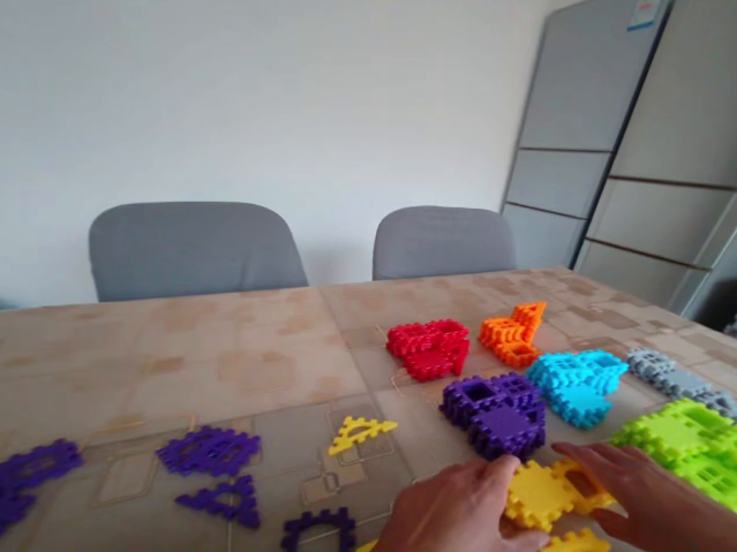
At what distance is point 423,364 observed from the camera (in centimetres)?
45.0

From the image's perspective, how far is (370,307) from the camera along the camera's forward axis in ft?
2.20

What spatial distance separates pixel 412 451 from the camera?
336 mm

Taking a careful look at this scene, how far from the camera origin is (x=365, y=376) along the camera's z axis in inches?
18.22

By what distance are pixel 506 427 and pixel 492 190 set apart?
193.7cm

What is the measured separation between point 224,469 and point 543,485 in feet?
0.91

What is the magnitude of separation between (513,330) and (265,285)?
26.09 inches

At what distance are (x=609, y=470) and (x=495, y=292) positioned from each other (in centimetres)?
53.6

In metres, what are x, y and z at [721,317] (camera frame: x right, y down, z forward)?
(1.709, 0.253, 1.467)

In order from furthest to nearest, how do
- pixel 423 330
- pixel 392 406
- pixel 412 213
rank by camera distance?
pixel 412 213, pixel 423 330, pixel 392 406

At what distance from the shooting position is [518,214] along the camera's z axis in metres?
1.86

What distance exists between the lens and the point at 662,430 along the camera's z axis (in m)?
0.27

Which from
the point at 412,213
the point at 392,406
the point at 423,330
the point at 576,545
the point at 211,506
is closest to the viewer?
the point at 576,545

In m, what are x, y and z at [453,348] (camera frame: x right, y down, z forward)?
(0.120, 0.135, 0.485)

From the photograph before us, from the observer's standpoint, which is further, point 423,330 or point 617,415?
point 423,330

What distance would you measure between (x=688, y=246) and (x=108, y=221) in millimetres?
1677

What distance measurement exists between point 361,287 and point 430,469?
516 millimetres

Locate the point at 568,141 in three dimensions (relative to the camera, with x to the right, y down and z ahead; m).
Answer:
(0.851, -0.760, 1.500)

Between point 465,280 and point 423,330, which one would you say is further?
point 465,280

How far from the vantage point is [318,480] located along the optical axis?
0.31 meters

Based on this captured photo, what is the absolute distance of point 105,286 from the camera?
0.94 metres

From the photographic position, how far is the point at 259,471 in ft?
1.07
